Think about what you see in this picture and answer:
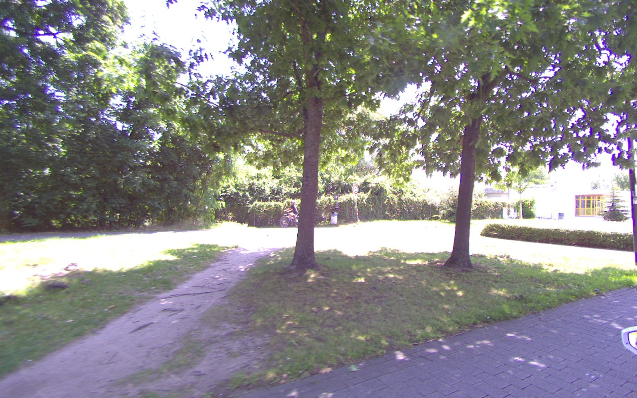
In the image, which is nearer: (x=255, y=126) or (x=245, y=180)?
(x=255, y=126)

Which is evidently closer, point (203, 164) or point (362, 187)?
point (203, 164)

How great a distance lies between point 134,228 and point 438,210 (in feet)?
62.9

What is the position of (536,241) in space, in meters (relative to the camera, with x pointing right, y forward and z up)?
(8.04, 12.16, -1.44)

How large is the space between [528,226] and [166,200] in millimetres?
17352

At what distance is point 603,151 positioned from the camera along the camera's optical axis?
7711 millimetres

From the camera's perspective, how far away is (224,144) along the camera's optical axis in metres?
7.39

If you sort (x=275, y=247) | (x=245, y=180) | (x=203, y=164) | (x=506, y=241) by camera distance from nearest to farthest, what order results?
(x=275, y=247), (x=506, y=241), (x=203, y=164), (x=245, y=180)

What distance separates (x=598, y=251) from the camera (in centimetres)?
1011

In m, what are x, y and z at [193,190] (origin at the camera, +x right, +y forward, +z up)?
(-7.17, 18.44, 0.60)

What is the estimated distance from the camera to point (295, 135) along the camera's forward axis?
820cm

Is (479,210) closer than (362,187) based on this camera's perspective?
No

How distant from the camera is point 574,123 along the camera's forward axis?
26.4ft

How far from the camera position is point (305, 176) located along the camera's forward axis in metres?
6.75

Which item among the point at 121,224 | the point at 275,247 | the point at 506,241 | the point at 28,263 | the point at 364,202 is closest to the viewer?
the point at 28,263

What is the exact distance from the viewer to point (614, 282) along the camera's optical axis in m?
6.43

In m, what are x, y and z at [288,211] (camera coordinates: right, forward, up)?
(-2.19, 22.08, -0.63)

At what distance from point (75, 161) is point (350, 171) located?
63.2 feet

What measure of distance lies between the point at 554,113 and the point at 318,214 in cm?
1779

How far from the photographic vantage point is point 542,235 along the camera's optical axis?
13060mm

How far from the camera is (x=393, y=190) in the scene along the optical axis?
24137mm

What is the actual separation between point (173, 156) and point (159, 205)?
7.41 ft

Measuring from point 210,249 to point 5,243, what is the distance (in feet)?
17.9
